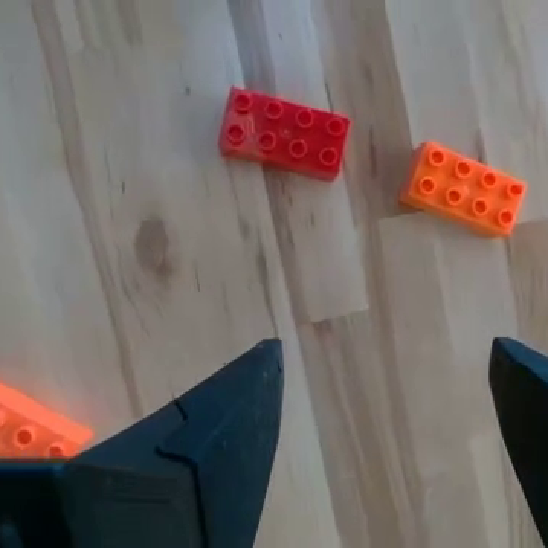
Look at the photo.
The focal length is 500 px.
- To make the orange-yellow block seen at [455, 188] bump the red block seen at [283, 135] by a sideways shove, should the shove go rightward or leftward, as the camera sees it? Return JSON.
- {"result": "leftward"}
- In a horizontally flipped copy of this image, which side of the orange-yellow block seen at [455, 188] would the red block seen at [283, 135] be on, right or left? Return JSON.
- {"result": "right"}
